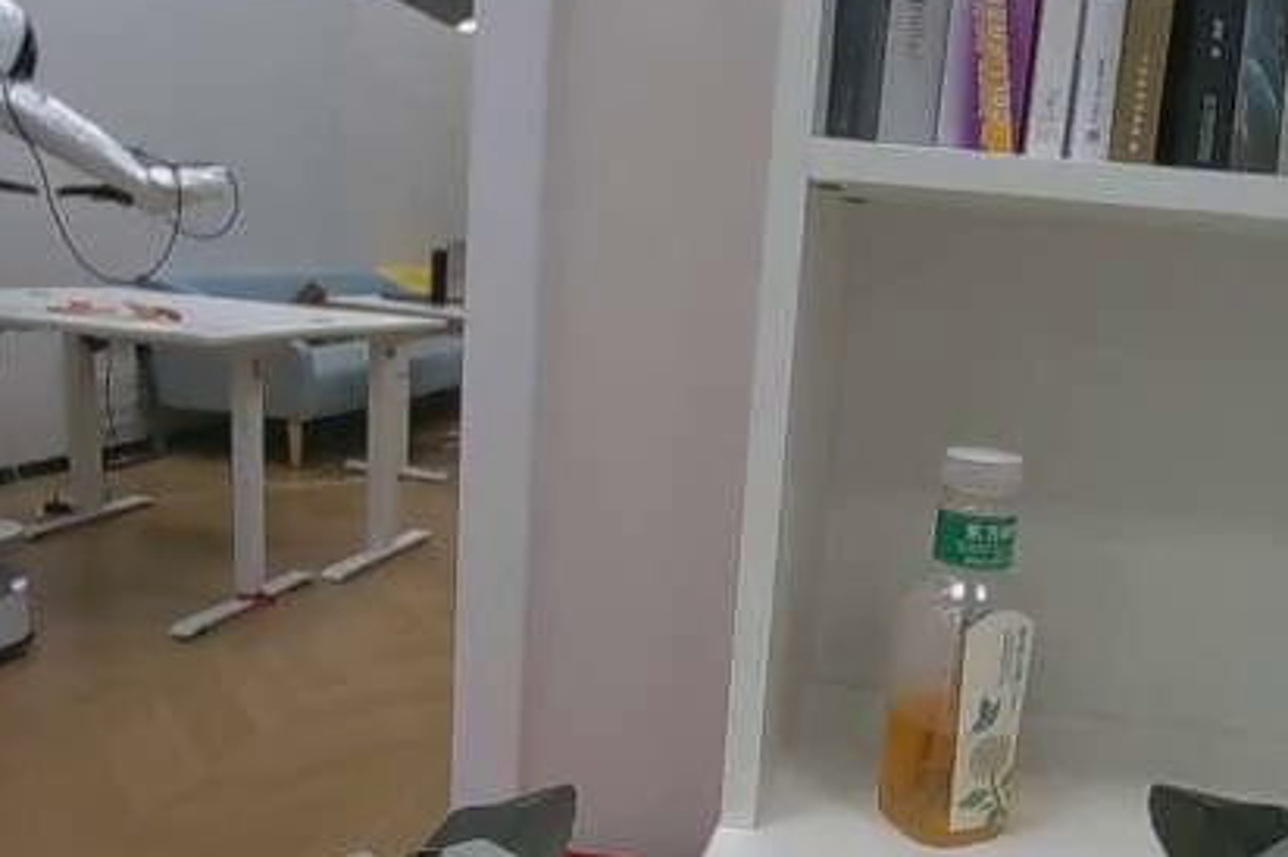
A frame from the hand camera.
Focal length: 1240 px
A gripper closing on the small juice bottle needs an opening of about 3 in.
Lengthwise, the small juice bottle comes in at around 8 in.
